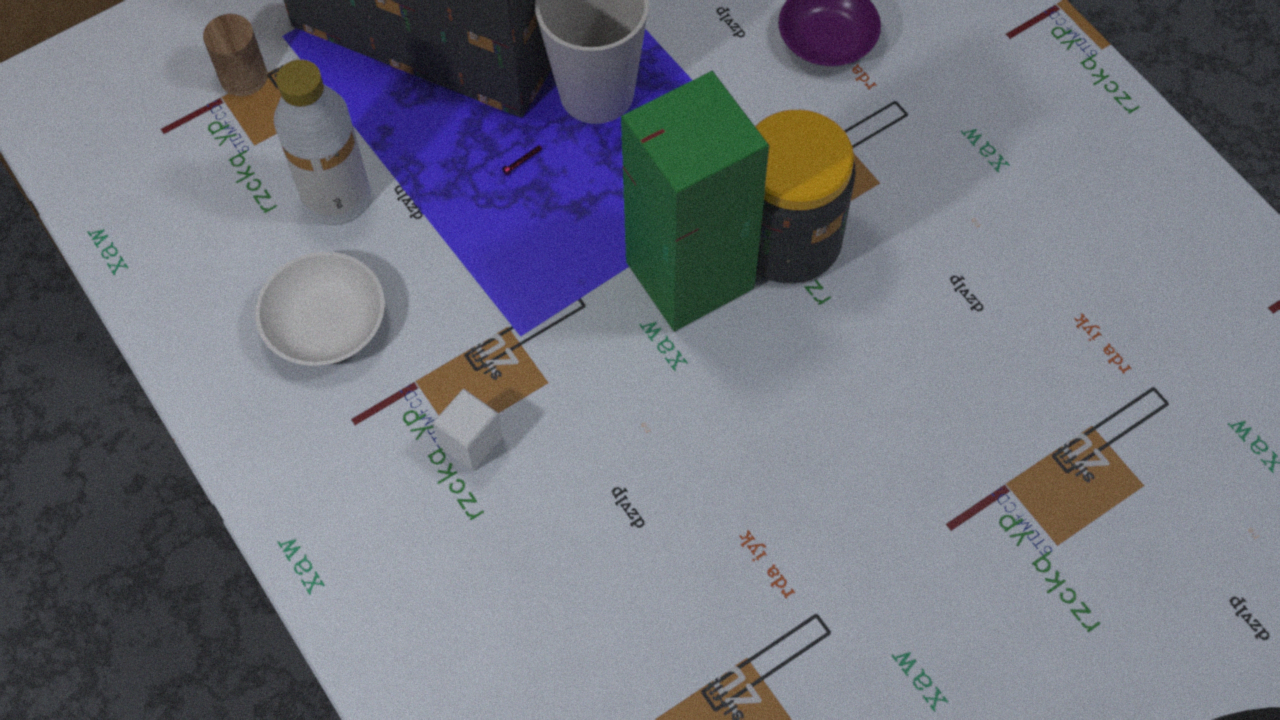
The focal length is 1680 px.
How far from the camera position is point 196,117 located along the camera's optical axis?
1.30 metres

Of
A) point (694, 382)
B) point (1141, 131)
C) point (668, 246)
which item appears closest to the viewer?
point (668, 246)

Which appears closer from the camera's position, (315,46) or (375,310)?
(375,310)

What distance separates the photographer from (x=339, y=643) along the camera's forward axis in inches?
43.94

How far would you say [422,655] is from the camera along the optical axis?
1.11 metres

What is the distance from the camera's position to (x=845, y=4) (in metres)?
1.34

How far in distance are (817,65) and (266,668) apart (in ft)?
3.62

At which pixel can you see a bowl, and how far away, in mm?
(319, 308), 1224 mm

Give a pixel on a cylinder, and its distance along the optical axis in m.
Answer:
(235, 54), 1.267 m

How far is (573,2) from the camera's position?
4.129 ft

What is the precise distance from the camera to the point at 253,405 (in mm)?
1194

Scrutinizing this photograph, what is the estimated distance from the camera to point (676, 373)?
1.20 m

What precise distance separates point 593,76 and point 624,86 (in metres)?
0.04

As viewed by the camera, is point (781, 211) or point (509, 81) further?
point (509, 81)

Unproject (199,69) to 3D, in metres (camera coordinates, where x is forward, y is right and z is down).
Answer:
(1.325, -0.348, -0.229)

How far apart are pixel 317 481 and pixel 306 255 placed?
6.70 inches

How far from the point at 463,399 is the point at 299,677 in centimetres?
98.8

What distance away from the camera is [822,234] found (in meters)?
1.17

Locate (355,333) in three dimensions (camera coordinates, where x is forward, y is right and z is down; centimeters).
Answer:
(121.4, -20.6, -1.9)
